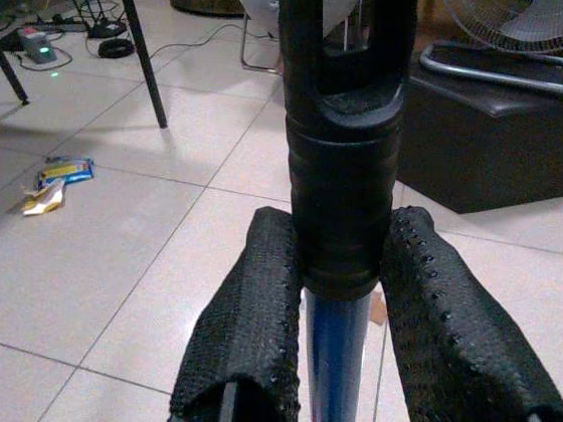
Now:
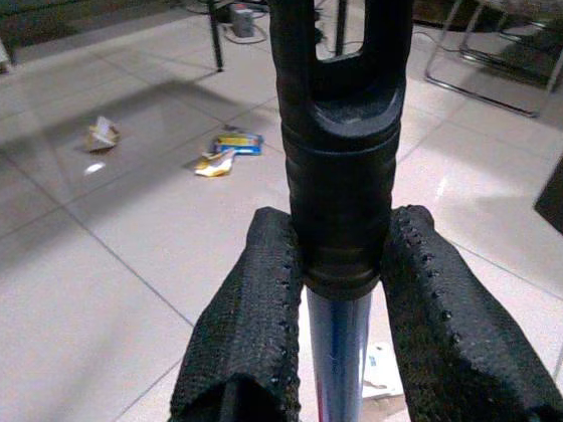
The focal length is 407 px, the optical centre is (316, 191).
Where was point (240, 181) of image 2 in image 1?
[80, 209]
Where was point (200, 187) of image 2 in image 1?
[34, 227]
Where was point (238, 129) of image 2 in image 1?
[63, 158]
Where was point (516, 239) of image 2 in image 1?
hidden
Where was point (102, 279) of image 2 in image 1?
out of view
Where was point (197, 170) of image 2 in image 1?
[25, 211]
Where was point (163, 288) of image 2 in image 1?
[16, 344]
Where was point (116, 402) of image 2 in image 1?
out of view
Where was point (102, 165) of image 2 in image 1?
out of view
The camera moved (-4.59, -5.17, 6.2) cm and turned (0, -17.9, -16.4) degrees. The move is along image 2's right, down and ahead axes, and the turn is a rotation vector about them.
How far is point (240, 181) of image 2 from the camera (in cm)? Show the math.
Match in image 1: (80, 209)
Lens distortion: small
Corrected for the turn = (80, 209) rotated by (0, 17.9, 16.4) degrees = (230, 164)
Disparity in y = 164 - 181 = -17 px
Pixels from centre = 164 - 191 = -27 px
Depth = (focal length * move down - pixels from centre * move ahead) / disparity = (407 * (-5.17) - (-27) * 6.2) / (-17) = (-2104.19 - (-167.4)) / (-17) = -1936.79 / (-17) = 113.9 cm
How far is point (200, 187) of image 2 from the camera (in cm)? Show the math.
Match in image 1: (34, 227)
Lens distortion: small
Corrected for the turn = (34, 227) rotated by (0, 17.9, 16.4) degrees = (193, 169)
Disparity in y = 169 - 187 = -18 px
Pixels from centre = 169 - 191 = -22 px
Depth = (focal length * move down - pixels from centre * move ahead) / disparity = (407 * (-5.17) - (-22) * 6.2) / (-18) = (-2104.19 - (-136.4)) / (-18) = -1967.79 / (-18) = 109.3 cm
